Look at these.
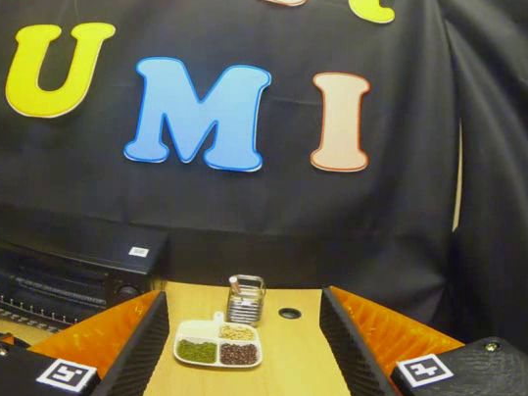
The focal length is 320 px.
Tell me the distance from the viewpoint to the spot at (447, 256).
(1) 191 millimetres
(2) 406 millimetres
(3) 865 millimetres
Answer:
(3)
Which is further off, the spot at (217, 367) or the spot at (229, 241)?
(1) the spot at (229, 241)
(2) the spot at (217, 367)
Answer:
(1)
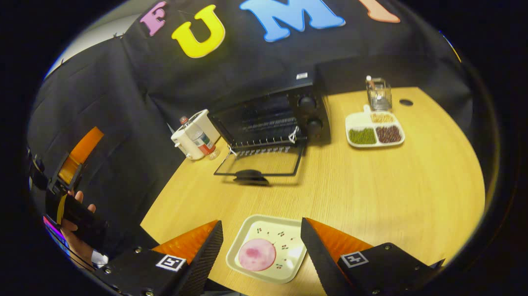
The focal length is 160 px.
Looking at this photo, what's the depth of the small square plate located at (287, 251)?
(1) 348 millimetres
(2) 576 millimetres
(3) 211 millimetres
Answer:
(3)
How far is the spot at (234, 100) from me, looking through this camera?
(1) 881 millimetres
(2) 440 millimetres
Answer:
(2)
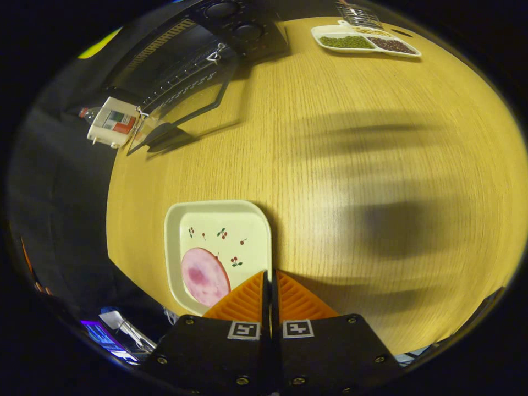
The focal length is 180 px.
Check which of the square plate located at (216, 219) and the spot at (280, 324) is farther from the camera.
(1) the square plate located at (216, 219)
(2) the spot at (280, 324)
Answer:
(1)
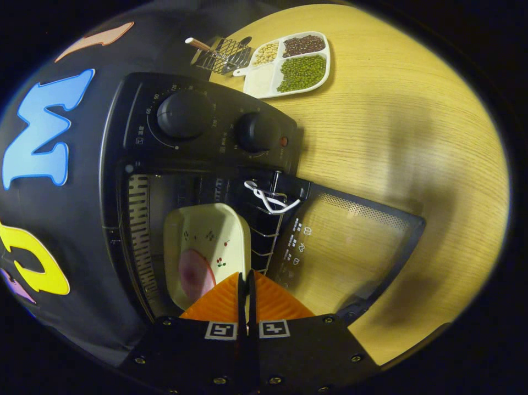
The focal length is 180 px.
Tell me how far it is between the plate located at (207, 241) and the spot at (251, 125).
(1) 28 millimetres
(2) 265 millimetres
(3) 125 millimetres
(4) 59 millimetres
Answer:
(3)
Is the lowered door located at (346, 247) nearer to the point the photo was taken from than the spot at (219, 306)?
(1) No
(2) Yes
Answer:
(1)
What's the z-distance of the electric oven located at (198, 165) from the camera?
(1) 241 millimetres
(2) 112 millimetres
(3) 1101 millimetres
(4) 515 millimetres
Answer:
(2)
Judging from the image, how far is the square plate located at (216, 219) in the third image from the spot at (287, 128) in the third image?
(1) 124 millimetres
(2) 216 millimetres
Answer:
(1)
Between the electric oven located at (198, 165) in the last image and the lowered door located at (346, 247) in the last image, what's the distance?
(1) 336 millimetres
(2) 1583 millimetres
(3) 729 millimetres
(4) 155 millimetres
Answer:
(4)
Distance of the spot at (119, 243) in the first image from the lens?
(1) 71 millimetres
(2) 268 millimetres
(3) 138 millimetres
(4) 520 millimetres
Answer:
(4)
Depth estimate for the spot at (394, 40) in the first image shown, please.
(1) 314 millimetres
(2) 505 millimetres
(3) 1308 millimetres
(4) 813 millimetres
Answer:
(4)
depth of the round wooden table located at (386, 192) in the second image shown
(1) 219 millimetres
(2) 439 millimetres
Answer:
(1)
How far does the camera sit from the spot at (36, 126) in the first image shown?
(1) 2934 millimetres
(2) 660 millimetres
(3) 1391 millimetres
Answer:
(2)
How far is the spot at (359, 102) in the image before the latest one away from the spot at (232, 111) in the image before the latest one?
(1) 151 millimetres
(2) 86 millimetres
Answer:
(1)
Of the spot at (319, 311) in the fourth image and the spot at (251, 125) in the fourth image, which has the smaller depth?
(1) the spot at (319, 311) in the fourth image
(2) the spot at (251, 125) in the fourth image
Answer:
(2)
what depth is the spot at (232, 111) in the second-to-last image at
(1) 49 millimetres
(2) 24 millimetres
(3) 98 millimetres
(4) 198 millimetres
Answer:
(4)
